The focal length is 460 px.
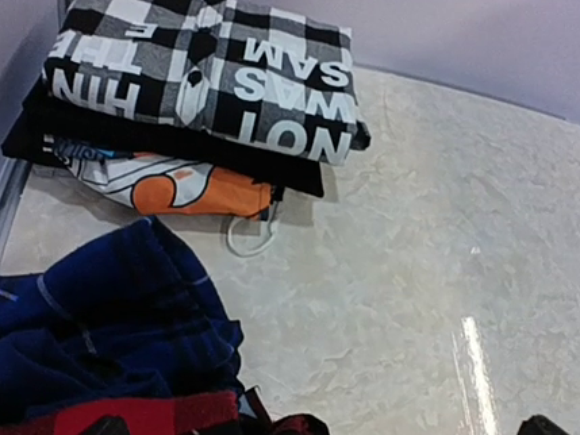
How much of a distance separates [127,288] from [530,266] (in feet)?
1.595

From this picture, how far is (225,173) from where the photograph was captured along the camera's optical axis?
0.422 metres

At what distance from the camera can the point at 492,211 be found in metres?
0.549

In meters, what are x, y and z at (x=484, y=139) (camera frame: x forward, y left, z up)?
(0.638, -0.290, 0.116)

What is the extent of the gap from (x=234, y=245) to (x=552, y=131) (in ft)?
2.008

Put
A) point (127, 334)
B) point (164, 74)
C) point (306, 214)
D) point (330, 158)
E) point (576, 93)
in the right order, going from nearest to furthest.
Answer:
point (127, 334) → point (164, 74) → point (330, 158) → point (306, 214) → point (576, 93)

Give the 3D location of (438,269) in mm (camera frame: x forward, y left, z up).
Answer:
(475, -159, -56)

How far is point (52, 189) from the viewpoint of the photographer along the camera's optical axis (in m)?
0.420

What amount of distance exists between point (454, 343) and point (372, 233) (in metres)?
0.145

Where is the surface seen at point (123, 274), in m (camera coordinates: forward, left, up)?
(0.186, 0.071, -0.024)

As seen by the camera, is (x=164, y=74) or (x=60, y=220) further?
(x=60, y=220)

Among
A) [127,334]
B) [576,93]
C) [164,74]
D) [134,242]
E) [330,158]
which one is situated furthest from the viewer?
[576,93]

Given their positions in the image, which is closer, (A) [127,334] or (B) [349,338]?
(A) [127,334]

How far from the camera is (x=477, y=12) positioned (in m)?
0.611

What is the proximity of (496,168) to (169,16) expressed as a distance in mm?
471

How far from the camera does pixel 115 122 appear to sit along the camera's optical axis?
36.9 cm

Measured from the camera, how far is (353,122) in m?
0.393

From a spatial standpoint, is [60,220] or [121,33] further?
[60,220]

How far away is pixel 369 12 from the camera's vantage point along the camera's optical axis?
0.616m

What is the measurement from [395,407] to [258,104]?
286 mm

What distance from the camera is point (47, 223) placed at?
1.306 ft

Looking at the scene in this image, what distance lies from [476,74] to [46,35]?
66.5 centimetres

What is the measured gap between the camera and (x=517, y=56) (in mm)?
673
